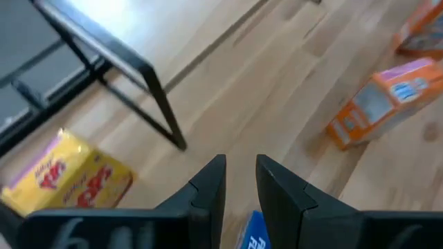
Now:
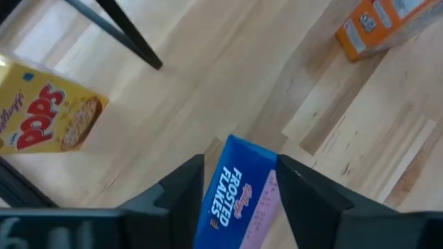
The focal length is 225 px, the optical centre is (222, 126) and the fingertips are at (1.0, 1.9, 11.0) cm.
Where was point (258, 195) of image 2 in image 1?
out of view
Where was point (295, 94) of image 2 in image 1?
[299, 173]
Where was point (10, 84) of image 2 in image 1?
[86, 164]
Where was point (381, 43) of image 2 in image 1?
[361, 138]
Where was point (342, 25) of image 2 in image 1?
[330, 123]
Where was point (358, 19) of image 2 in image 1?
[341, 120]
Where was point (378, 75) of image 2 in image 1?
[364, 161]
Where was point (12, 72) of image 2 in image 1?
[91, 155]
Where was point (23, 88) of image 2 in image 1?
[91, 167]
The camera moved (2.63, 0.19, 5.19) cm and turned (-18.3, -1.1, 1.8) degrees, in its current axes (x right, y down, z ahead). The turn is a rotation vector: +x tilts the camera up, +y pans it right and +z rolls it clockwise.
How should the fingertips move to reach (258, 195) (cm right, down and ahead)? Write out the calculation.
Match in image 1: out of view, so can't triangulate
Estimated depth ≈ 12.8 cm
Right of the camera = (x − centre x) × depth / focal length = (258 − 222) × 12.8 / 225 = 2.0 cm
Down from the camera = (y − centre y) × depth / focal length = (195 − 126) × 12.8 / 225 = 3.9 cm
Offset = (right, down, depth) − fingertips = (2.0, 3.9, 12.8) − (1.0, 1.9, 11.0) = (1.0, 2.0, 1.8) cm
Between the fingers? no
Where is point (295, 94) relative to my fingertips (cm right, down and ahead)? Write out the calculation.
Match in image 1: (299, 173)
Lens distortion: small
Without the rotation = (299, 173) rotated by (18.3, 1.1, -1.8) degrees = (303, 98)
Parallax in x = 303 − 295 = 8 px, too small to triangulate
Estimated depth ≈ 25.8 cm
Right of the camera = (x − centre x) × depth / focal length = (295 − 222) × 25.8 / 225 = 8.4 cm
Down from the camera = (y − centre y) × depth / focal length = (94 − 126) × 25.8 / 225 = -3.7 cm
Offset = (right, down, depth) − fingertips = (8.4, -3.7, 25.8) − (1.0, 1.9, 11.0) = (7.4, -5.6, 14.8) cm
Between the fingers? no
